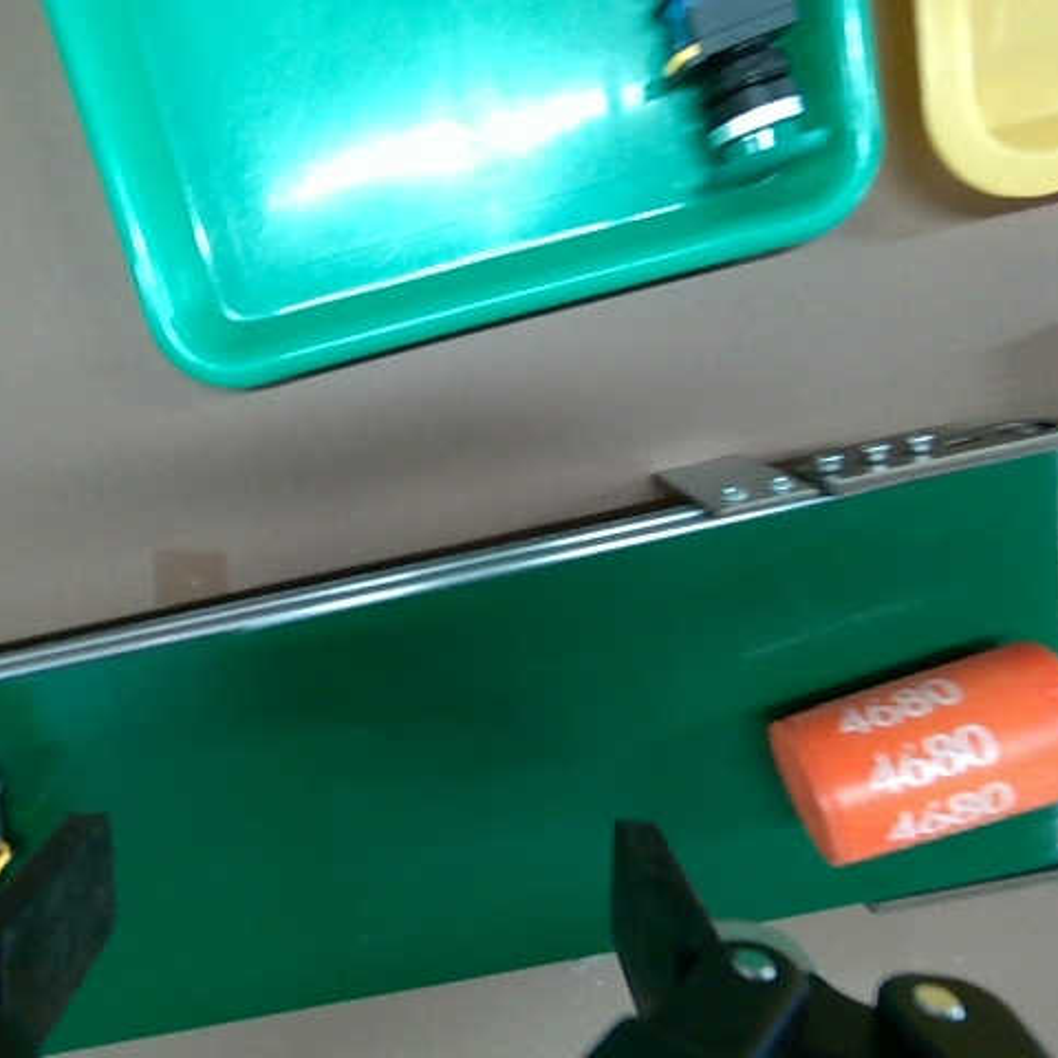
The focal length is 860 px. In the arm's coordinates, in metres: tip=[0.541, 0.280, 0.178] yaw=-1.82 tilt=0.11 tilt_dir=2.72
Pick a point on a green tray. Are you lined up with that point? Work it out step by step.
Green tray: at (344, 181)
Spot straight below the gripper: (396, 640)
Offset right in the image ≈ -0.018 m
Offset up in the image ≈ 0.149 m
Image right, in the arm's axes = (cos(yaw), sin(yaw)) = (cos(-1.82), sin(-1.82)) = (-0.247, -0.969)
Image up, in the arm's axes = (-sin(yaw), cos(yaw)) = (0.969, -0.247)
Move = offset right × image right + offset up × image up = -0.018 × (-0.247, -0.969) + 0.149 × (0.969, -0.247) = (0.149, -0.019) m
Goal = tip + move = (0.541, 0.280) + (0.149, -0.019) = (0.690, 0.261) m
Distance to move = √(0.149² + (-0.019)²) = 0.150 m
Lined up (within 0.02 m)? 0.150 ≥ 0.02, so no
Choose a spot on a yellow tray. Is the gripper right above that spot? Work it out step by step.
Yellow tray: at (1021, 76)
Spot straight below the gripper: (396, 640)
Offset right in the image ≈ 0.216 m
Offset up in the image ≈ 0.182 m
Image right, in the arm's axes = (cos(yaw), sin(yaw)) = (cos(-1.82), sin(-1.82)) = (-0.247, -0.969)
Image up, in the arm's axes = (-sin(yaw), cos(yaw)) = (0.969, -0.247)
Move = offset right × image right + offset up × image up = 0.216 × (-0.247, -0.969) + 0.182 × (0.969, -0.247) = (0.123, -0.254) m
Goal = tip + move = (0.541, 0.280) + (0.123, -0.254) = (0.664, 0.026) m
Distance to move = √(0.123² + (-0.254)²) = 0.282 m
Lined up (within 0.02 m)? 0.282 ≥ 0.02, so no
